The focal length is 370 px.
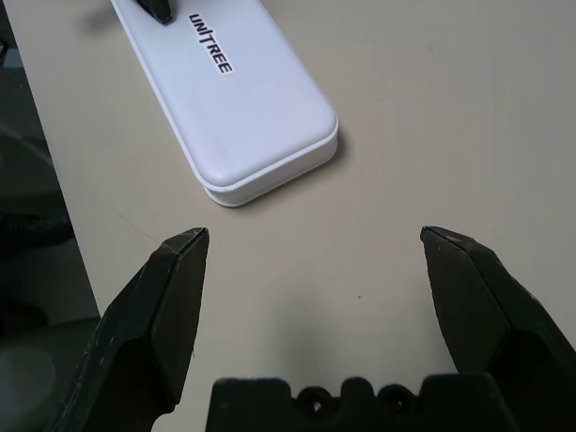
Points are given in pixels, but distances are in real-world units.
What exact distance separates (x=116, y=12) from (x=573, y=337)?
1.139ft

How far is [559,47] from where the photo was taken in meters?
0.253

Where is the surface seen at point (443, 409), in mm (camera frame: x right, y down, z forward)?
(24, 31, 58)

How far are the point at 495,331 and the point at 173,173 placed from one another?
203 millimetres

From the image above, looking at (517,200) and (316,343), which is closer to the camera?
(316,343)

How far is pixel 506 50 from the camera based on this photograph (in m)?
0.256

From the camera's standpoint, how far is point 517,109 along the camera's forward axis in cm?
23.8

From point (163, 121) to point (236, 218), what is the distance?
8.9 cm

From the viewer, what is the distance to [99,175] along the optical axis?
0.239 metres

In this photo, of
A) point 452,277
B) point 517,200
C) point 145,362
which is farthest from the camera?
point 517,200

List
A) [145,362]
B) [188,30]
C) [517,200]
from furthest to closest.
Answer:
1. [188,30]
2. [517,200]
3. [145,362]

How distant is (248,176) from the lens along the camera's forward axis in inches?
8.32

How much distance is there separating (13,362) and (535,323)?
39.0 cm

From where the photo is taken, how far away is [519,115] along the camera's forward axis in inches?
9.31

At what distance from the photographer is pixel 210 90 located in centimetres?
22.6

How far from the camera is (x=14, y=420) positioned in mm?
299

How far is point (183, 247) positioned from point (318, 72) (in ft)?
0.619

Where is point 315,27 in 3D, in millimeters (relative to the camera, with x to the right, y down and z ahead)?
(20, -138, 271)

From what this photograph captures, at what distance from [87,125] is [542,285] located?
0.976 ft

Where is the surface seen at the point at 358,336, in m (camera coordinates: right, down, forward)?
(0.037, 0.064, 0.196)

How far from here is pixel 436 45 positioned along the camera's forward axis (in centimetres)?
26.1

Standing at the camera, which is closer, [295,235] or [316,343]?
[316,343]
